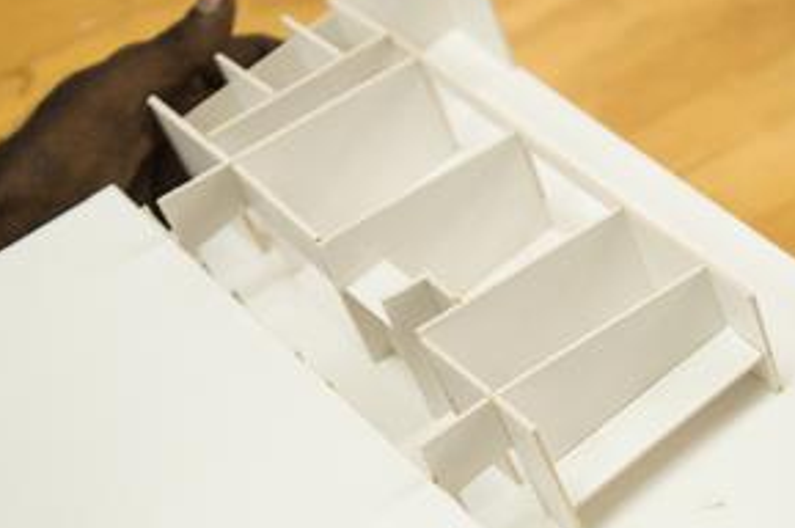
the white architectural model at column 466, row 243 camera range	0.76 meters
